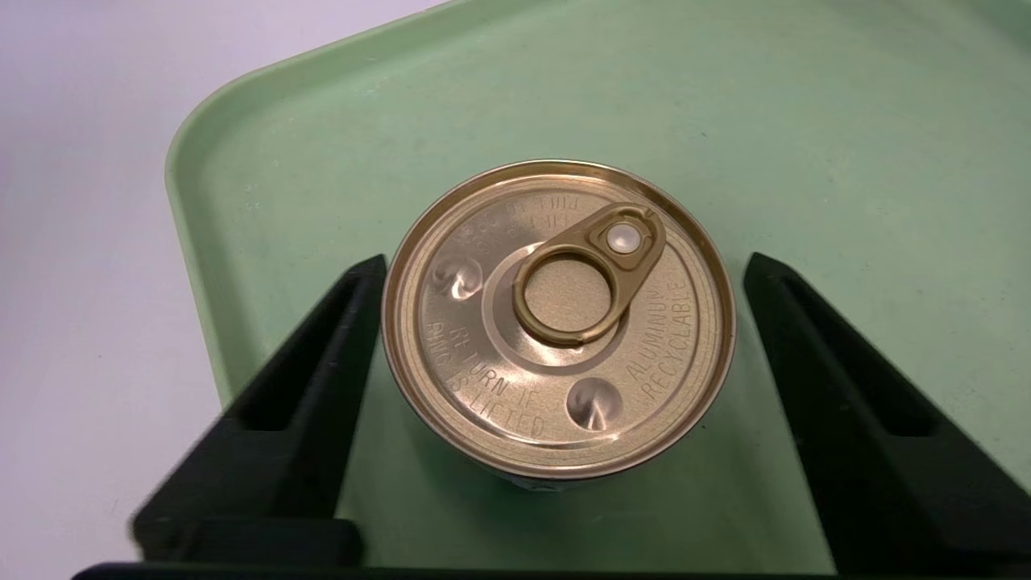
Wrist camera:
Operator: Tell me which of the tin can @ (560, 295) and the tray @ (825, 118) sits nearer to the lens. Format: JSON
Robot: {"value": "tin can"}
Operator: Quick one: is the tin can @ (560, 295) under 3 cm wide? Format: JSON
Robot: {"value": false}
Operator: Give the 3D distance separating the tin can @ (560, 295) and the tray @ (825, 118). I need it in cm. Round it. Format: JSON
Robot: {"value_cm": 12}
